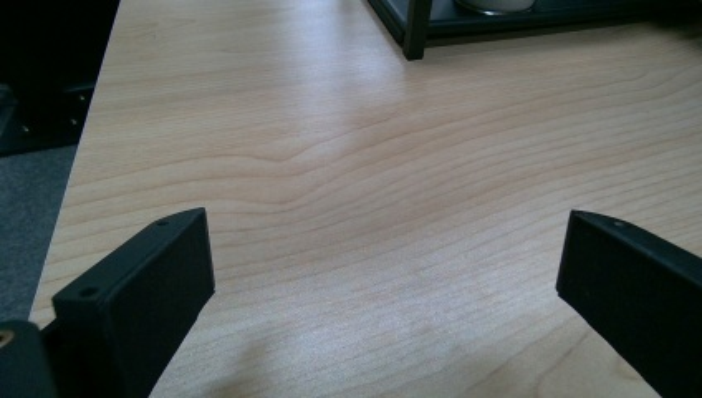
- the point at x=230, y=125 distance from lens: 0.179 m
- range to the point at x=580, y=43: 0.235 m
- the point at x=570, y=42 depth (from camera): 0.236 m
